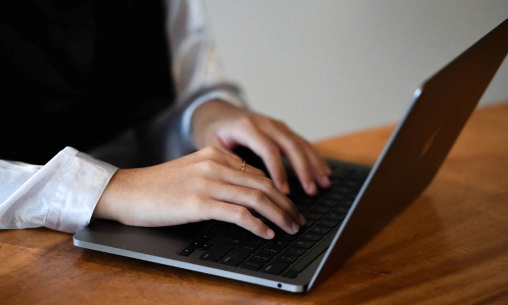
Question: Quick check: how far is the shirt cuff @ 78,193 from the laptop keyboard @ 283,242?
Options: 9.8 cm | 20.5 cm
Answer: 20.5 cm

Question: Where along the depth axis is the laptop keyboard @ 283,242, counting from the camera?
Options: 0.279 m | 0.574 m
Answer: 0.574 m

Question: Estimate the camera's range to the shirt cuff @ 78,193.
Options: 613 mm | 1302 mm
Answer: 613 mm

